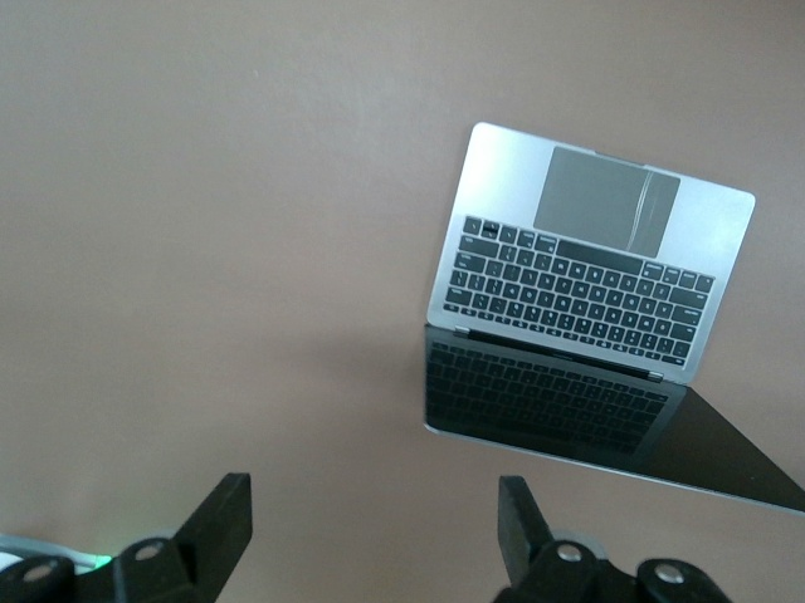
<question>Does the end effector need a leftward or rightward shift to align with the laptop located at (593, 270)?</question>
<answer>right</answer>
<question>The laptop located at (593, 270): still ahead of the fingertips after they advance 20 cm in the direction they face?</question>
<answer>yes</answer>
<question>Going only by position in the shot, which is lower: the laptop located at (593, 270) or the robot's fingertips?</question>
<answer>the robot's fingertips</answer>
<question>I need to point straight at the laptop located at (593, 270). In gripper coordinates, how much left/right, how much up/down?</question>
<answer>right: 20.4 cm / up: 7.0 cm</answer>
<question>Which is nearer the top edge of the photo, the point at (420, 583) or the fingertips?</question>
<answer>the fingertips</answer>
